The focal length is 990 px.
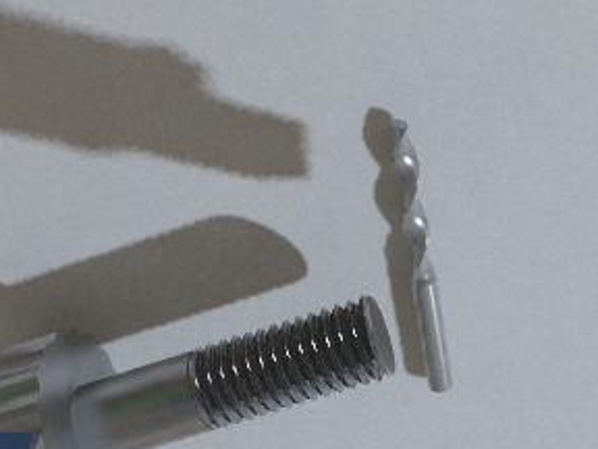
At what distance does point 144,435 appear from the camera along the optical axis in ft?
0.61

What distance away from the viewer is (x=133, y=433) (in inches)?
7.34

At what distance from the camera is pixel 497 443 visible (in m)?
0.22

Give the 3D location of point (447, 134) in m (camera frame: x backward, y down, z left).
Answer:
(-0.183, -0.017, -0.028)

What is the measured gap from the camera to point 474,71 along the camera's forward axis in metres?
0.18

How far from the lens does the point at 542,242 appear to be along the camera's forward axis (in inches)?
7.62

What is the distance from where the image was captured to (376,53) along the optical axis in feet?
0.58

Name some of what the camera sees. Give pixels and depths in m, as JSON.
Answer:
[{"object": "bolt", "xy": [158, 400], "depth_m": 0.184}]

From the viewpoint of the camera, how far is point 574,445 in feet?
0.72

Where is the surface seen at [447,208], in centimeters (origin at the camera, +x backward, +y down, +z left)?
(-19.1, -0.3, -2.9)

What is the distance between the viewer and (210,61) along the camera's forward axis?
0.583ft
